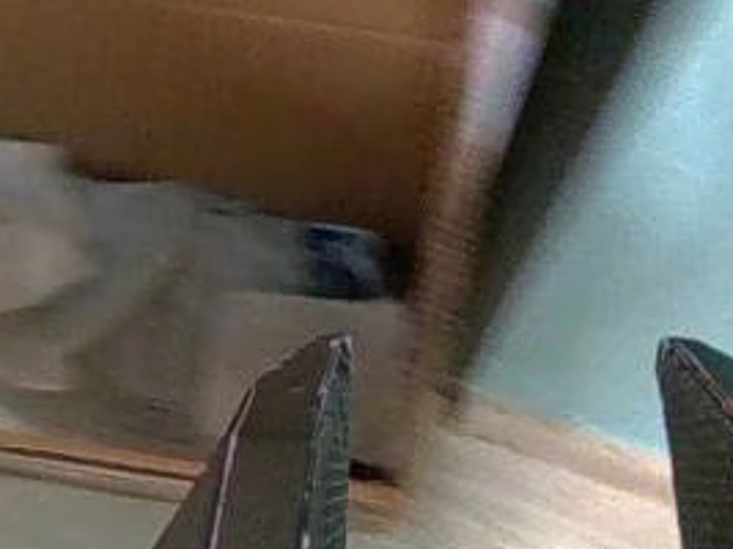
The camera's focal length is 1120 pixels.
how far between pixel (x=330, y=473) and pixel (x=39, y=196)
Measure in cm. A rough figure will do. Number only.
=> 54
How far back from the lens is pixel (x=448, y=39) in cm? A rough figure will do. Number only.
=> 42
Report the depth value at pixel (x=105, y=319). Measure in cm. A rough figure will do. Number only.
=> 60
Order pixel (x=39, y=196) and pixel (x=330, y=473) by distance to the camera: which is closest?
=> pixel (x=330, y=473)
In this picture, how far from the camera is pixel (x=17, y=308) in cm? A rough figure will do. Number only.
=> 58
